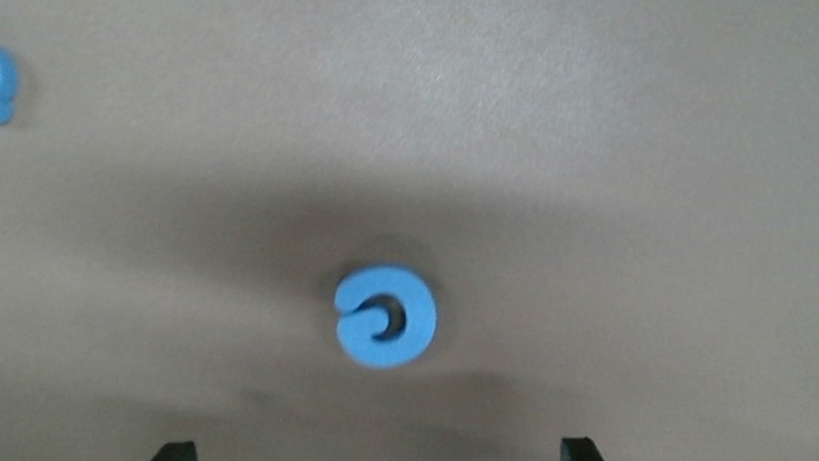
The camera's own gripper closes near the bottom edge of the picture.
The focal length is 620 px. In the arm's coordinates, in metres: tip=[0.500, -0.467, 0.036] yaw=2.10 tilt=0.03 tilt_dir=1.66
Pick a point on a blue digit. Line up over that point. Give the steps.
Blue digit: pixel (366, 337)
Going straight down, the gripper lands at: (385, 379)
Error right in the image ≈ -0.006 m
Error up in the image ≈ 0.017 m
Image right, in the arm's axes = (cos(yaw), sin(yaw)) = (cos(2.10), sin(2.10)) = (-0.505, 0.863)
Image up, in the arm's axes = (-sin(yaw), cos(yaw)) = (-0.863, -0.505)
Move = error right × image right + error up × image up = -0.006 × (-0.505, 0.863) + 0.017 × (-0.863, -0.505) = (-0.012, -0.014) m
New position = tip + move = (0.500, -0.467) + (-0.012, -0.014) = (0.488, -0.481) m
Distance to move = √((-0.012)² + (-0.014)²) = 0.018 m
Lined up already (within 0.02 m)? 0.018 < 0.02, so yes
